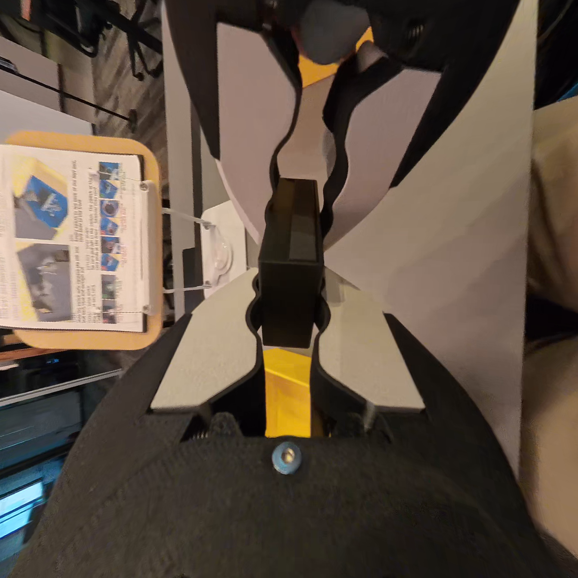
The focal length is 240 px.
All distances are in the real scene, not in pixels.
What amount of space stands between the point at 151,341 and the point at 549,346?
1.805ft

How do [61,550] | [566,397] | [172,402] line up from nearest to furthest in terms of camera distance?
[61,550] → [172,402] → [566,397]

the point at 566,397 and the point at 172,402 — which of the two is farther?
the point at 566,397

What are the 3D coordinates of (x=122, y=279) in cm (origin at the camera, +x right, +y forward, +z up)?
(-27.2, 39.7, 1.6)

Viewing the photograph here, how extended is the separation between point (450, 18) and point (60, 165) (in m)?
0.52

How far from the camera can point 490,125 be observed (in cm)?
23.6

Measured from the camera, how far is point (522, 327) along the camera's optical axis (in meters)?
0.23

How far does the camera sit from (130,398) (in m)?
0.06

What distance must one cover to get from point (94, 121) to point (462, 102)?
211.82 inches

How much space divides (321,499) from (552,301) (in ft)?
1.27

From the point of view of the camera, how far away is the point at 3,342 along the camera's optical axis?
1221 millimetres

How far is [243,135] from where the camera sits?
0.297 ft

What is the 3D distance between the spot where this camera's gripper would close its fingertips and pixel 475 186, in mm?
235

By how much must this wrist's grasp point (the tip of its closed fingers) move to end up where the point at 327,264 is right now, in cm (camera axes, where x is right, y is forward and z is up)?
(5.9, 22.4, 2.7)

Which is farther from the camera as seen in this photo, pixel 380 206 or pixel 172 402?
pixel 380 206

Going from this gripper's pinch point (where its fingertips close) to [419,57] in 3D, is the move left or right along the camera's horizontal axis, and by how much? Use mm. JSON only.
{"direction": "right", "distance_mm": 39}

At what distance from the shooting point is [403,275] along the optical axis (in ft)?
0.97

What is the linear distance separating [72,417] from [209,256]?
6.31 meters

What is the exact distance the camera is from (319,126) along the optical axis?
0.36 meters

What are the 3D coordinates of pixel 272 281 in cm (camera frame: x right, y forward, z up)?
(-0.6, 9.0, 0.3)

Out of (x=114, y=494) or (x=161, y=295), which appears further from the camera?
(x=161, y=295)

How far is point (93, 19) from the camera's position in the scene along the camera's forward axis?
188.1 cm

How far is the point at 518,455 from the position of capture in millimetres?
236

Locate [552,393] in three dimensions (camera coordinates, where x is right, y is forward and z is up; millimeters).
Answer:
(265, 244, -105)

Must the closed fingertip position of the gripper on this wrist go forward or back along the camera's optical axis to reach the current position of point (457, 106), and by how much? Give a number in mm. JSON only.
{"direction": "back", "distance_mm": 60}

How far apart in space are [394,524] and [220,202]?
1.907 ft

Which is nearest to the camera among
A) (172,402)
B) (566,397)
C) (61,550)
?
(61,550)
